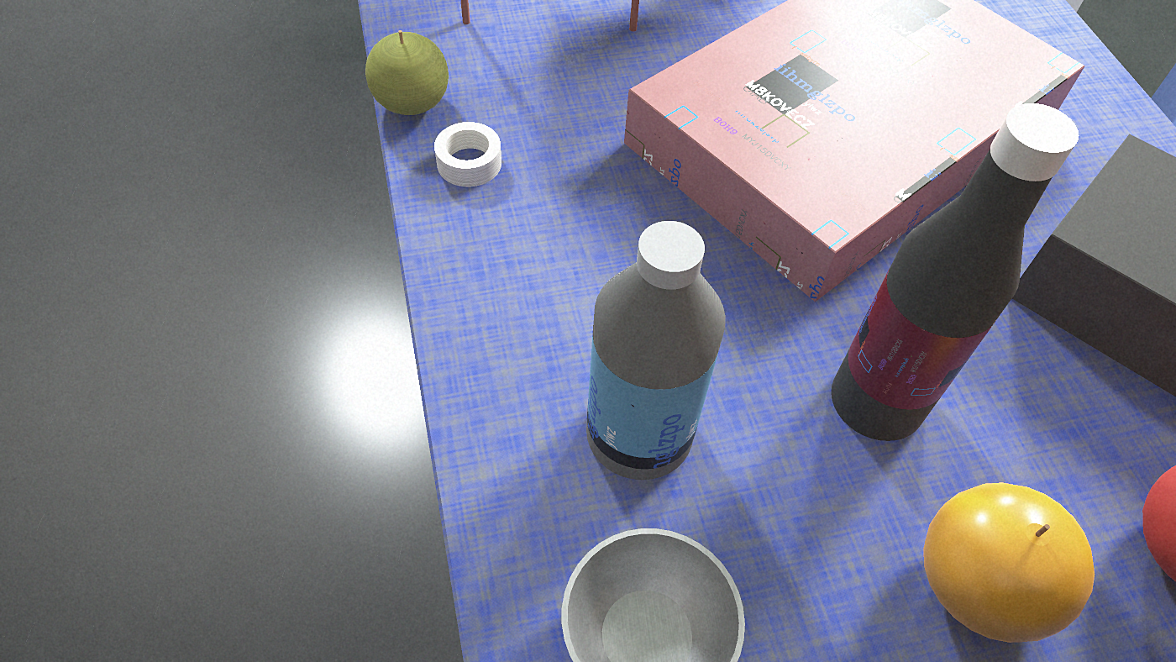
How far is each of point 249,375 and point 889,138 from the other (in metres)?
1.131

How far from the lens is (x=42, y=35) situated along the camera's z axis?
1892 millimetres

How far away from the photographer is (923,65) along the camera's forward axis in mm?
673

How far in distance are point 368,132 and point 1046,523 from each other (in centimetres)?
155.3

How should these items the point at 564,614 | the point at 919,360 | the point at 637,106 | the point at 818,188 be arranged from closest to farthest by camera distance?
the point at 564,614, the point at 919,360, the point at 818,188, the point at 637,106

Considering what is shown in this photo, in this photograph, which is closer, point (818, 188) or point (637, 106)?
point (818, 188)

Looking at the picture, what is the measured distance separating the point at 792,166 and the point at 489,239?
0.217 m

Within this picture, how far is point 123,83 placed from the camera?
1.817 meters

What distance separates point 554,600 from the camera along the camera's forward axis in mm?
490

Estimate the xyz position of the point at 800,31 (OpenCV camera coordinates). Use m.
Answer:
(0.165, -0.232, 0.691)

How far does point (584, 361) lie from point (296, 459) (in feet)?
3.001

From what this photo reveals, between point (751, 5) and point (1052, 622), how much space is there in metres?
0.569

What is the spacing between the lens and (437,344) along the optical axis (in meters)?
0.582

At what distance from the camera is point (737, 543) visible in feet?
1.679

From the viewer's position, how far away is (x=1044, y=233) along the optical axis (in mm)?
654

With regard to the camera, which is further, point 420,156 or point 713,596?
point 420,156

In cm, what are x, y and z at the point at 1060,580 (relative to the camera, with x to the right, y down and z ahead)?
(23.0, 12.1, 43.3)

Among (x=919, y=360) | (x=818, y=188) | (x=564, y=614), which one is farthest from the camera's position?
(x=818, y=188)

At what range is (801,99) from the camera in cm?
64.7

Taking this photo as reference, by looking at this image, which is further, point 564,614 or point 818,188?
point 818,188

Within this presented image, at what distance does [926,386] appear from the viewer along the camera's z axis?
19.61 inches

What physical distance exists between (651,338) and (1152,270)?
0.346m

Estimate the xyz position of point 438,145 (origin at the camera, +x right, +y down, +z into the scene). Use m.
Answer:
(-0.111, -0.137, 0.657)
